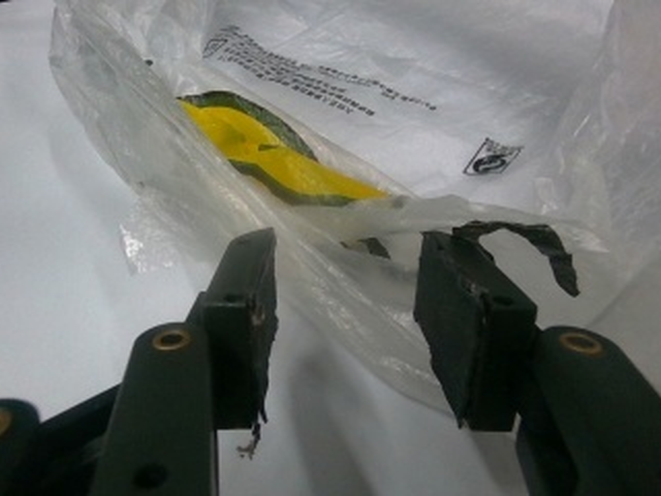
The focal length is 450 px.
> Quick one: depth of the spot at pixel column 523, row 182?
About 172 mm.
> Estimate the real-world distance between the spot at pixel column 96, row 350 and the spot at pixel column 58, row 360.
About 10 mm.
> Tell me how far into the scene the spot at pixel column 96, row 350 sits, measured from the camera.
About 126 mm.
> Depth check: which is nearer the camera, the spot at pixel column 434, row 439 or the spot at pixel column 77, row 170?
The spot at pixel column 434, row 439.
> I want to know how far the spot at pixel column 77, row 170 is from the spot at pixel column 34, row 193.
About 18 mm.
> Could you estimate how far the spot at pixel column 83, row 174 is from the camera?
About 172 mm.
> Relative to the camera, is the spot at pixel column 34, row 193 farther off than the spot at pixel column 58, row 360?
Yes.
